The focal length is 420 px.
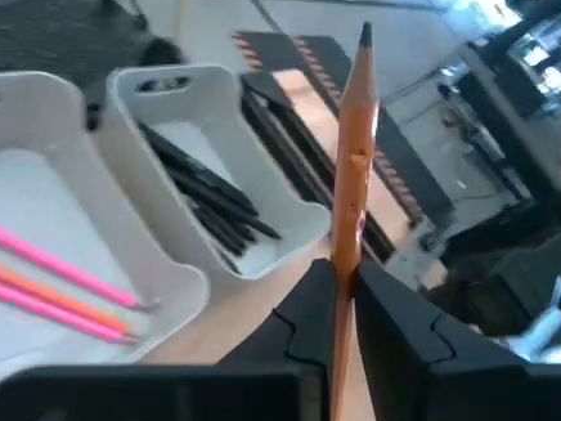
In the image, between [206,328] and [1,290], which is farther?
[206,328]

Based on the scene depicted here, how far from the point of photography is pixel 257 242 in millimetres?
414

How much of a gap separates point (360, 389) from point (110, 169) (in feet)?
1.026

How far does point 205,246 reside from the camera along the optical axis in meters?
0.294

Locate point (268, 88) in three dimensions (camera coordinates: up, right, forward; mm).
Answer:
(157, -15, 537)

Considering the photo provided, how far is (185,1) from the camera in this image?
6.748 feet

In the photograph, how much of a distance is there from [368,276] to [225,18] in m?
2.347

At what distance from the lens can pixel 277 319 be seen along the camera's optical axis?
0.072 m

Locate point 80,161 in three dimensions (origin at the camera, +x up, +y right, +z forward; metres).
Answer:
(0.036, -0.148, 0.317)

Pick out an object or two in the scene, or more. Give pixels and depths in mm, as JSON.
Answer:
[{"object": "orange wooden pencil", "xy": [354, 166], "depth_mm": 92}]

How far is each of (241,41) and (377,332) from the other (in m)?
2.259

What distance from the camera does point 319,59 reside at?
2532 millimetres

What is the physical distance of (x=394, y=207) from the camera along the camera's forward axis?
60.3cm

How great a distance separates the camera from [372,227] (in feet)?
1.757

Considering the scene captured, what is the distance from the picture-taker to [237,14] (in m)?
2.276

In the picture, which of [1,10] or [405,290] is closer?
[405,290]

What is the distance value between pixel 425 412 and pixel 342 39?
10.188ft
